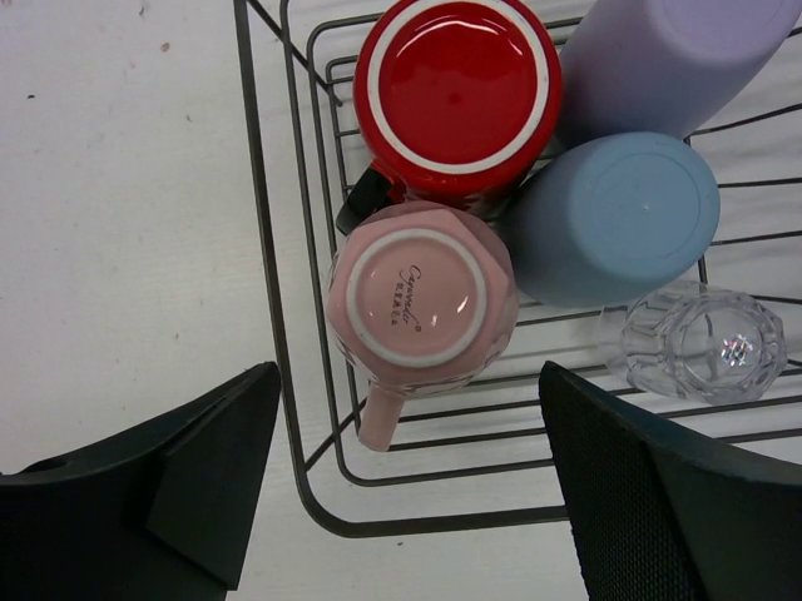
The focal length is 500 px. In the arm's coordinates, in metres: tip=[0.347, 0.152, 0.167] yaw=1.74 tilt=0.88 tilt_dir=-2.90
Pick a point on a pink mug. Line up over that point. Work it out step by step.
Pink mug: pixel (421, 303)
Going straight down, the gripper lands at: (411, 361)
Gap right in the picture ≈ 0.003 m
Gap up in the picture ≈ 0.019 m
Picture right, in the arm's axes = (cos(yaw), sin(yaw)) = (cos(1.74), sin(1.74)) = (-0.168, 0.986)
Picture up, in the arm's axes = (-sin(yaw), cos(yaw)) = (-0.986, -0.168)
Move = gap right * picture right + gap up * picture up = 0.003 * (-0.168, 0.986) + 0.019 * (-0.986, -0.168) = (-0.019, 0.000) m
New position = tip + move = (0.347, 0.152) + (-0.019, 0.000) = (0.328, 0.152) m
Distance to move = sqrt((-0.019)^2 + 0.000^2) = 0.019 m
Lined up already (within 0.02 m)? 0.019 < 0.02, so yes
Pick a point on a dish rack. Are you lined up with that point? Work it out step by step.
Dish rack: pixel (466, 466)
Going straight down, the gripper lands at: (411, 361)
Gap right in the picture ≈ 0.022 m
Gap up in the picture ≈ -0.081 m
Picture right, in the arm's axes = (cos(yaw), sin(yaw)) = (cos(1.74), sin(1.74)) = (-0.168, 0.986)
Picture up, in the arm's axes = (-sin(yaw), cos(yaw)) = (-0.986, -0.168)
Move = gap right * picture right + gap up * picture up = 0.022 * (-0.168, 0.986) + (-0.081) * (-0.986, -0.168) = (0.076, 0.035) m
New position = tip + move = (0.347, 0.152) + (0.076, 0.035) = (0.423, 0.187) m
Distance to move = sqrt(0.076^2 + 0.035^2) = 0.084 m
Lined up (within 0.02 m)? 0.084 >= 0.02, so no
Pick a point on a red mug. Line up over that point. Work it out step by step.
Red mug: pixel (458, 84)
Going straight down, the gripper lands at: (411, 361)
Gap right in the picture ≈ 0.016 m
Gap up in the picture ≈ 0.104 m
Picture right, in the arm's axes = (cos(yaw), sin(yaw)) = (cos(1.74), sin(1.74)) = (-0.168, 0.986)
Picture up, in the arm's axes = (-sin(yaw), cos(yaw)) = (-0.986, -0.168)
Move = gap right * picture right + gap up * picture up = 0.016 * (-0.168, 0.986) + 0.104 * (-0.986, -0.168) = (-0.105, -0.002) m
New position = tip + move = (0.347, 0.152) + (-0.105, -0.002) = (0.242, 0.150) m
Distance to move = sqrt((-0.105)^2 + (-0.002)^2) = 0.105 m
Lined up already (within 0.02 m)? 0.105 >= 0.02, so no
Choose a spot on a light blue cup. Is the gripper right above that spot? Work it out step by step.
Light blue cup: pixel (619, 215)
Going straight down, the gripper lands at: (411, 361)
Gap right in the picture ≈ 0.070 m
Gap up in the picture ≈ 0.049 m
Picture right, in the arm's axes = (cos(yaw), sin(yaw)) = (cos(1.74), sin(1.74)) = (-0.168, 0.986)
Picture up, in the arm's axes = (-sin(yaw), cos(yaw)) = (-0.986, -0.168)
Move = gap right * picture right + gap up * picture up = 0.070 * (-0.168, 0.986) + 0.049 * (-0.986, -0.168) = (-0.060, 0.061) m
New position = tip + move = (0.347, 0.152) + (-0.060, 0.061) = (0.287, 0.213) m
Distance to move = sqrt((-0.060)^2 + 0.061^2) = 0.086 m
Lined up (within 0.02 m)? 0.086 >= 0.02, so no
